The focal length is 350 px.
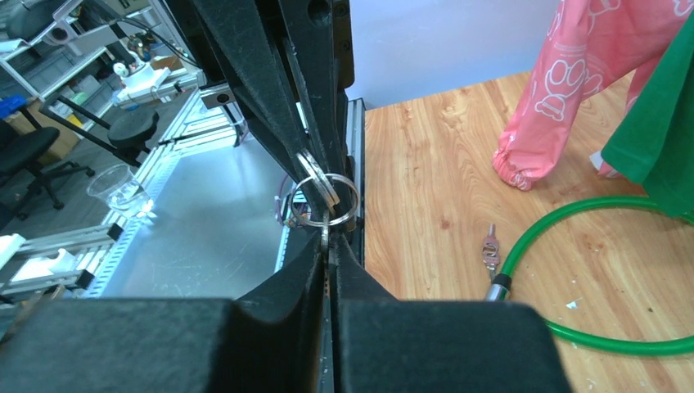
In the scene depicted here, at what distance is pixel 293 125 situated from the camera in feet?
0.419

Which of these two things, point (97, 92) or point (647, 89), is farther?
point (97, 92)

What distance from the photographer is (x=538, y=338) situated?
0.104 ft

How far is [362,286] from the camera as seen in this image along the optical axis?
8.8 centimetres

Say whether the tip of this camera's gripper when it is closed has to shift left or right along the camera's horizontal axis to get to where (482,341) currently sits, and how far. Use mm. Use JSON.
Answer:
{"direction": "right", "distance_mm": 18}

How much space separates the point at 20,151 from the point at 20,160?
0.158m

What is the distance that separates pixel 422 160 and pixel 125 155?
1605 mm

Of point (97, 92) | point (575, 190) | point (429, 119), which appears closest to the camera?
point (575, 190)

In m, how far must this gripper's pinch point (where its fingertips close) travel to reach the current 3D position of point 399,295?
0.313

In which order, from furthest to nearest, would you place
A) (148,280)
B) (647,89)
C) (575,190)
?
(148,280) > (575,190) > (647,89)

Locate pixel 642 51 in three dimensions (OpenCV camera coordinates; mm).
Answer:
(284, -137, 333)

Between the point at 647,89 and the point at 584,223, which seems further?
the point at 584,223

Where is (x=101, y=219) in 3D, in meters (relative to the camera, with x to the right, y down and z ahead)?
(-1.641, 0.166, 2.361)

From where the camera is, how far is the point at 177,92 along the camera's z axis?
1.237 m

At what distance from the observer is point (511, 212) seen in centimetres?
46.7

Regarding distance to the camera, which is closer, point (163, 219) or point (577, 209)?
point (577, 209)

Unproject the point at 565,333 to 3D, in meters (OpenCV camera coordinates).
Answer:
(0.215, 0.135, 0.339)

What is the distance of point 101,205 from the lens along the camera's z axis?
2481 mm

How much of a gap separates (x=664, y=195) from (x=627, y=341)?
0.145 meters

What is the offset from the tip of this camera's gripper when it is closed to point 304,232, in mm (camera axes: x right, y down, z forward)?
(-57, 40, 409)

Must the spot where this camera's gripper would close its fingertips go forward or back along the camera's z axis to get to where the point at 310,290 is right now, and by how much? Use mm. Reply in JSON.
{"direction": "back", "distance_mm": 62}

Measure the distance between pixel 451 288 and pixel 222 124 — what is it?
2.449 feet

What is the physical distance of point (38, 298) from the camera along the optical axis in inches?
23.92

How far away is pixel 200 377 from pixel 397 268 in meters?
0.447

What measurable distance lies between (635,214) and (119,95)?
1.569m

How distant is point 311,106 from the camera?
127 millimetres

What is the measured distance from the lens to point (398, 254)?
0.476 m
